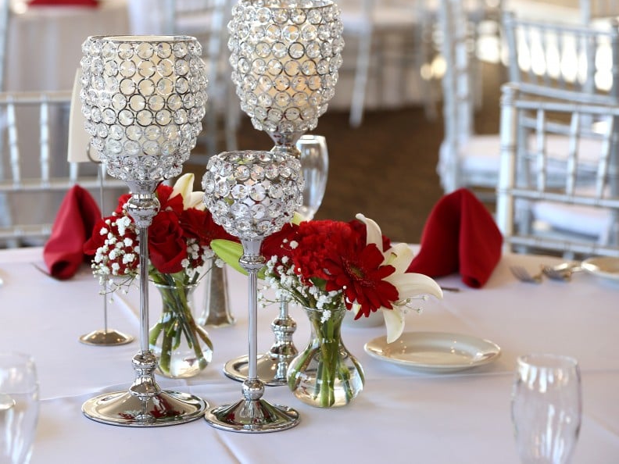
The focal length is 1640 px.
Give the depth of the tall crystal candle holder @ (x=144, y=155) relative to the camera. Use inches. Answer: 67.7
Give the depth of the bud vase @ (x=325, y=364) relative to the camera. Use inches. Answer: 71.6
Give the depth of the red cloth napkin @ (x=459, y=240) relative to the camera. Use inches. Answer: 91.3
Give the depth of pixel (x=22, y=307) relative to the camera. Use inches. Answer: 85.5
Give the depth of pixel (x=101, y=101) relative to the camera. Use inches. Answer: 67.4
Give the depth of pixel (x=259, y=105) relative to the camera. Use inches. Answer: 77.9
